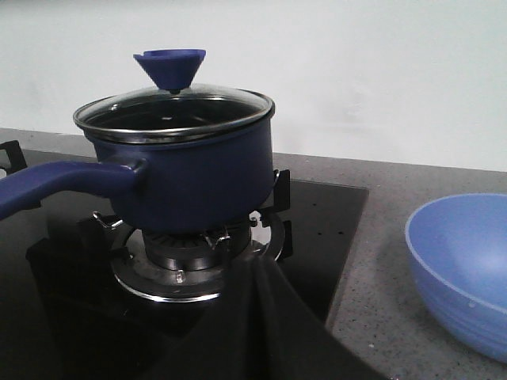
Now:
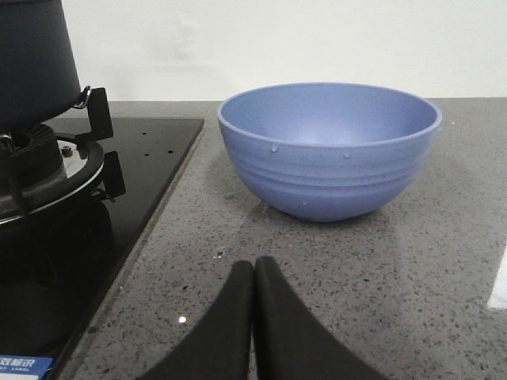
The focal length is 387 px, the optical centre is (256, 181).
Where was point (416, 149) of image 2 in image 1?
out of view
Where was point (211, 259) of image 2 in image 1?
[389, 378]
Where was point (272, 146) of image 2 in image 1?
[470, 303]
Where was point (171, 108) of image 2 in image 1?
[334, 168]
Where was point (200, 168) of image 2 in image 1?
[368, 255]
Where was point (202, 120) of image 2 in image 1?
[367, 191]
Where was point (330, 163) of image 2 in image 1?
out of view
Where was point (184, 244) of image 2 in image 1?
[362, 354]
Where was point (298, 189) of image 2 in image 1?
[491, 344]
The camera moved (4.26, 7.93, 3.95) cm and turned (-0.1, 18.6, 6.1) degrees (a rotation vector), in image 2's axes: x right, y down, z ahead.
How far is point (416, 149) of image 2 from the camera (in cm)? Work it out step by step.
In image 1: out of view, so can't triangulate
Estimated depth ≈ 21.2 cm
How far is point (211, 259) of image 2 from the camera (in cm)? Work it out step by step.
In image 1: (389, 378)
Lens distortion: small
With the camera's turn undone = (389, 378) rotated by (0.1, -18.6, -6.1) degrees = (277, 357)
Parallax in y = 357 - 259 = 98 px
Pixels from centre = 357 - 181 = 176 px
Depth = (focal length · move down - pixels from centre · move ahead) / parallax = (387 · 7.93 - 176 · 3.95) / 98 = (3068.91 - 695.2) / 98 = 2373.71 / 98 = 24.2 cm
